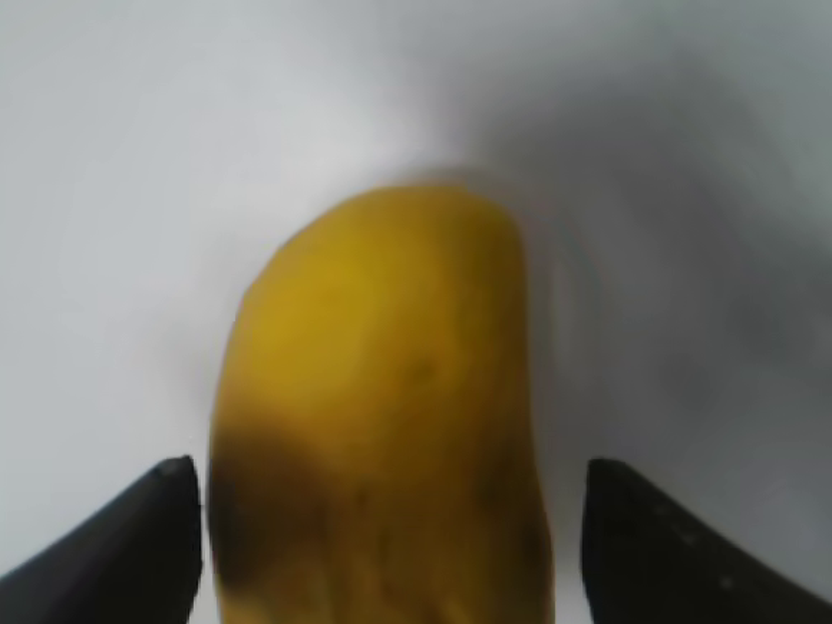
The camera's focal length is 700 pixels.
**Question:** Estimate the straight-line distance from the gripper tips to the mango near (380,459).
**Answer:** Roughly 0.7 inches.

